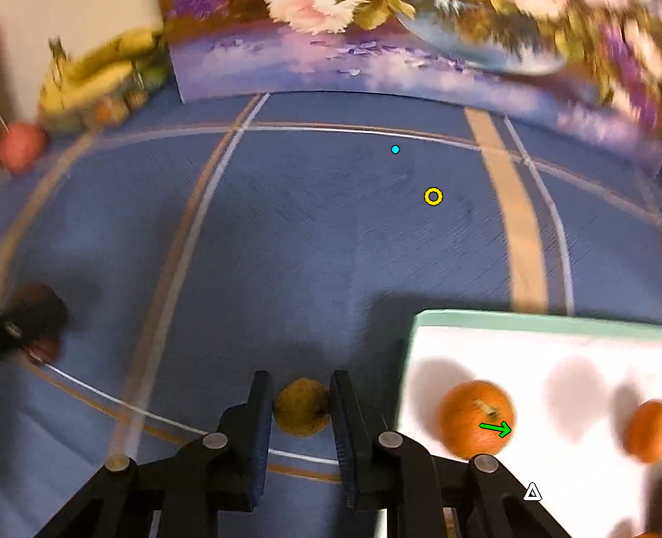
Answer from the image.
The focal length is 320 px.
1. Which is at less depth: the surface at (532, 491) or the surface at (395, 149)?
surface at (532, 491)
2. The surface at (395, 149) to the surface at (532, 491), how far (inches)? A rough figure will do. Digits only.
9
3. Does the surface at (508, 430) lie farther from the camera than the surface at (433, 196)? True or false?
False.
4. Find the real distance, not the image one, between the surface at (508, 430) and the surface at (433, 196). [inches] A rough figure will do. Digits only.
6
